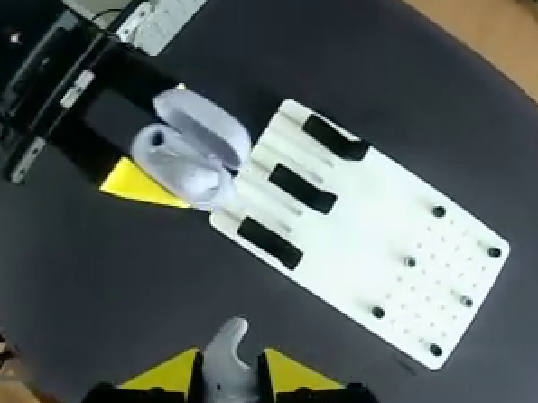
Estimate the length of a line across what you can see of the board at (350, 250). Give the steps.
Real size ≈ 15.7 cm
Opposite edges: (320, 297), (404, 168)
Size in the image = √((404 − 320)² + (297 − 168)²) = 154 px
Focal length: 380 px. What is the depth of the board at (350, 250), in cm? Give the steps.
Depth = focal length × real size ÷ size in the image = 380 × 15.7 ÷ 154 = 38.7 cm
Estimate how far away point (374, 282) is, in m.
0.365
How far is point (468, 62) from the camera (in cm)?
36.4
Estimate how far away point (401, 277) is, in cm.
36.1
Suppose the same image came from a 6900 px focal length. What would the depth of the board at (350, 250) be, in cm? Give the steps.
Depth = focal length × real size ÷ size in the image = 6900 × 15.7 ÷ 154 = 703.4 cm
